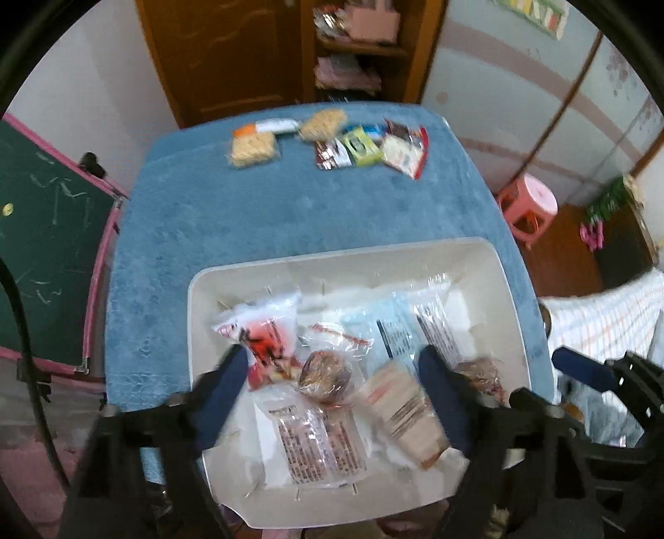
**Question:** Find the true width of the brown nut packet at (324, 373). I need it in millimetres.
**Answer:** 46 millimetres

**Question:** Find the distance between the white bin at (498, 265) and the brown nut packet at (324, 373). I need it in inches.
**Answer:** 8.4 inches

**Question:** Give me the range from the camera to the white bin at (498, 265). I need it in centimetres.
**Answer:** 23.0 centimetres

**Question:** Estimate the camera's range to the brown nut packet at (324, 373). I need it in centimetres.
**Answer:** 22.7 centimetres

